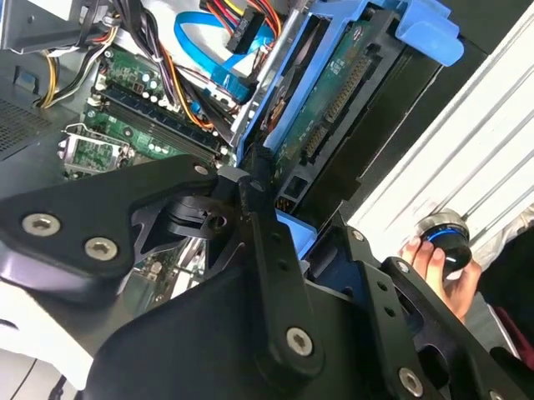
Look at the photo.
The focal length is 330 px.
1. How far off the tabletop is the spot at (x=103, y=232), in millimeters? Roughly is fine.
319
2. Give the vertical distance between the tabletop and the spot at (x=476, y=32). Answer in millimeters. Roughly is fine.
176
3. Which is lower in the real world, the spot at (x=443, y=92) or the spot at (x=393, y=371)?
spot at (x=443, y=92)
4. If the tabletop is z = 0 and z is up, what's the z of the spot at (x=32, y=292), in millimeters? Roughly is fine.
332
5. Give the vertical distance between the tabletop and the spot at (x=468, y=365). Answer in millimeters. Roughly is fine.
324
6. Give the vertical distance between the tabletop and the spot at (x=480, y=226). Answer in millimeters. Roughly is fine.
0
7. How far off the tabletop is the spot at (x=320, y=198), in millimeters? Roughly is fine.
265
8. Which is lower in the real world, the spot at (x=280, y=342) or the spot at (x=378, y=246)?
spot at (x=378, y=246)
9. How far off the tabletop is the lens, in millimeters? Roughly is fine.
374
